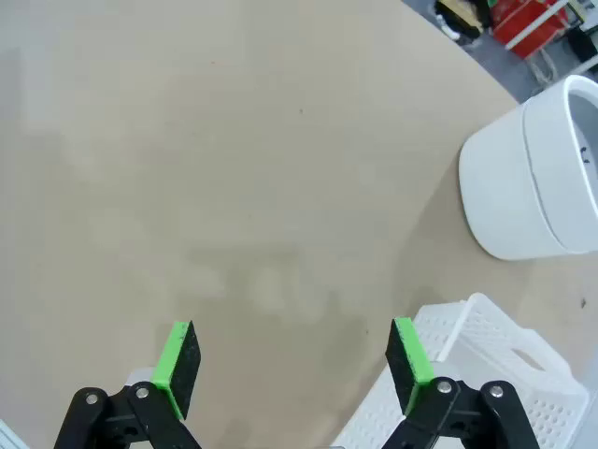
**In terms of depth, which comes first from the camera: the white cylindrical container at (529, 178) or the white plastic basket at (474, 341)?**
Closer: the white cylindrical container

